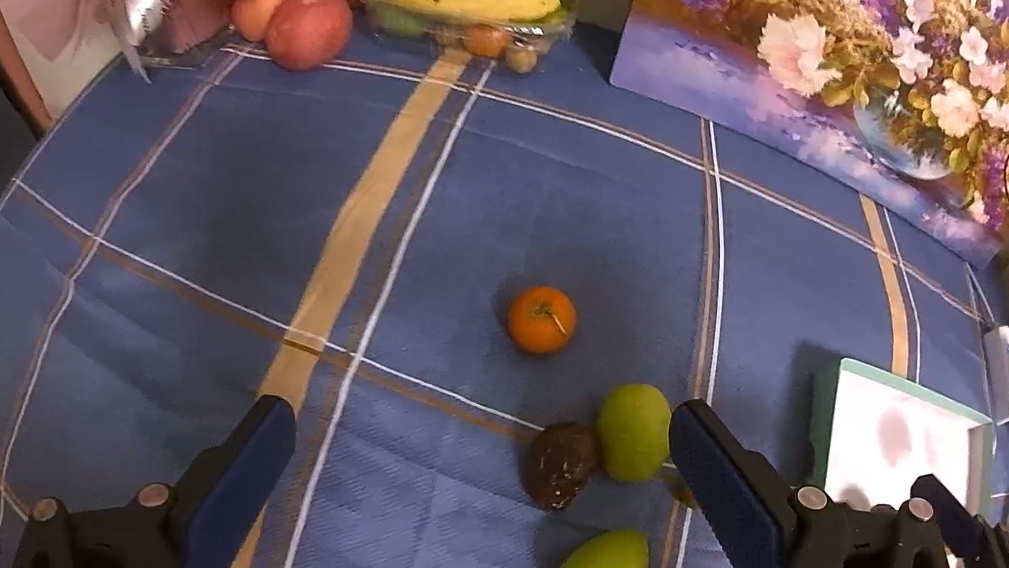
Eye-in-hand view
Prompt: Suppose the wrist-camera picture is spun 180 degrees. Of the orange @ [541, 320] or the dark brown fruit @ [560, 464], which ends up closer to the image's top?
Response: the dark brown fruit

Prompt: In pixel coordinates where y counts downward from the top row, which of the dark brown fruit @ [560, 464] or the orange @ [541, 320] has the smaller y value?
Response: the orange

